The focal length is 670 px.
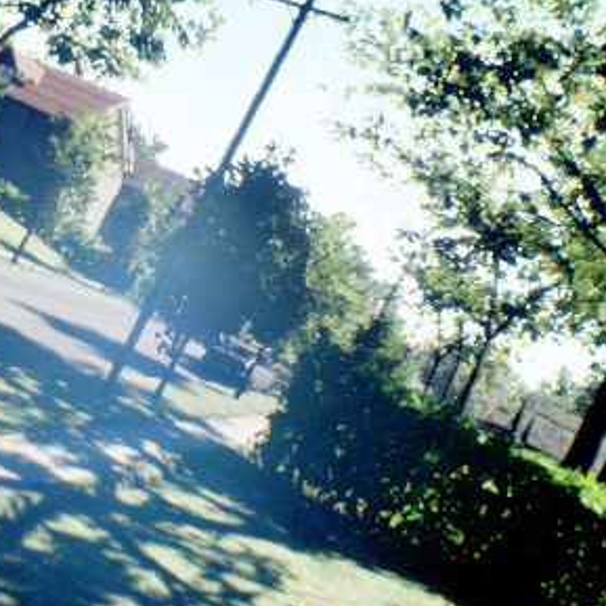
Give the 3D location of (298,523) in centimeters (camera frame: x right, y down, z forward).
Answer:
(-21, 398, 1272)

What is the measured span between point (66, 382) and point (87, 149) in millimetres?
15611

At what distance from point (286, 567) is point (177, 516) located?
1.74 metres

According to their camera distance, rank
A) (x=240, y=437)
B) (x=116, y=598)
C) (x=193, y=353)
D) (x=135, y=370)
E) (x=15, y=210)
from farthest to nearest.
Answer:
(x=15, y=210)
(x=193, y=353)
(x=135, y=370)
(x=240, y=437)
(x=116, y=598)

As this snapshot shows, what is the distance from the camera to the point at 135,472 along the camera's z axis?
33.4ft

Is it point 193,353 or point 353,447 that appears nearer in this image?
point 353,447

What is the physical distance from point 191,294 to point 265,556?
6875 mm

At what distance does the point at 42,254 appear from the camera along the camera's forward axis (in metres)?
34.5

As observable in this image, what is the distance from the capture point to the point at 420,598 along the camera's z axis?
1103 centimetres

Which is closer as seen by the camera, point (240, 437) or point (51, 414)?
point (51, 414)

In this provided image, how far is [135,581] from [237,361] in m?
17.5

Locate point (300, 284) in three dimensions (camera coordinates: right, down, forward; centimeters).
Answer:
(-26, -66, 2186)

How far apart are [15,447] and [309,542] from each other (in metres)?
5.52

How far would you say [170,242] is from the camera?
15297 millimetres

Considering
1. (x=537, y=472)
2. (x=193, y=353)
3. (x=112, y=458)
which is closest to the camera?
(x=112, y=458)

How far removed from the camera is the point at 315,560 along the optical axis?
36.4 ft

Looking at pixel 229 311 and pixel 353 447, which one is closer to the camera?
pixel 353 447

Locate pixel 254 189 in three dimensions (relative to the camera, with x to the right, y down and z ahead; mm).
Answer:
(-1241, -2688, 15699)

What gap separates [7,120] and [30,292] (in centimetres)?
3041

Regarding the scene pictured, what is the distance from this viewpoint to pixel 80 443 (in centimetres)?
1004

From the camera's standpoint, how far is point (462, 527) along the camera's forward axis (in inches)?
544

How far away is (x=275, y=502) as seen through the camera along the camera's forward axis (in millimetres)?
13443

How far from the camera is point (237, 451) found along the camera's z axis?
51.3ft
